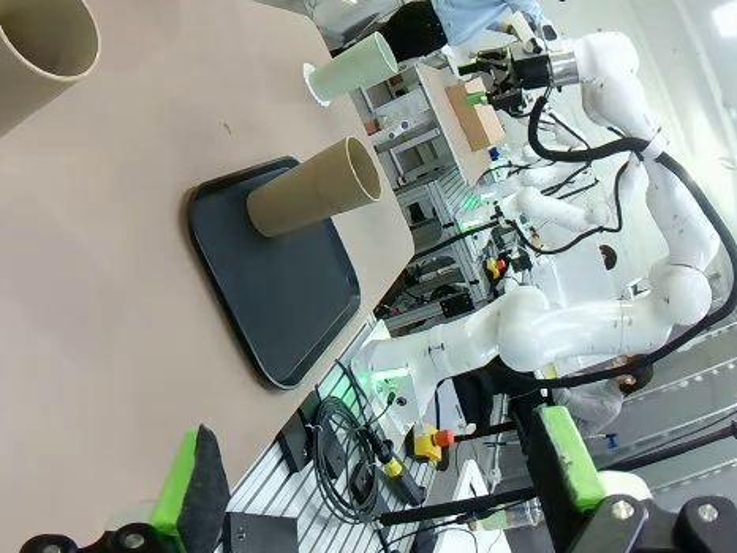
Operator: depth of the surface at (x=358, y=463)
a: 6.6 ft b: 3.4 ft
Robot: b: 3.4 ft
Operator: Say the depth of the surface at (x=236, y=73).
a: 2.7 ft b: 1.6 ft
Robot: a: 2.7 ft
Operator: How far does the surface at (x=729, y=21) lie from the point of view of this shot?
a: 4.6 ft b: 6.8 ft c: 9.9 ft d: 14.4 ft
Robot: c: 9.9 ft
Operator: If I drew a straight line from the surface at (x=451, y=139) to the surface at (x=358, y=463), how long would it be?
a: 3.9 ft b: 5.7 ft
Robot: b: 5.7 ft
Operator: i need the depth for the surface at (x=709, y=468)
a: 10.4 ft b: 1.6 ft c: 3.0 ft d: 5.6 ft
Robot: a: 10.4 ft
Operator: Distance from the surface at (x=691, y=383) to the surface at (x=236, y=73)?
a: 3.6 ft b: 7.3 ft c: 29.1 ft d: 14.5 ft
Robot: d: 14.5 ft
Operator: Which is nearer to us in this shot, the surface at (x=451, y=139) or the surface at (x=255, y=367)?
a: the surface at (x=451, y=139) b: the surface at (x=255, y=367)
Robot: b: the surface at (x=255, y=367)
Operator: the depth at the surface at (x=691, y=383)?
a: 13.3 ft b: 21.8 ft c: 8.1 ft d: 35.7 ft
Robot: a: 13.3 ft
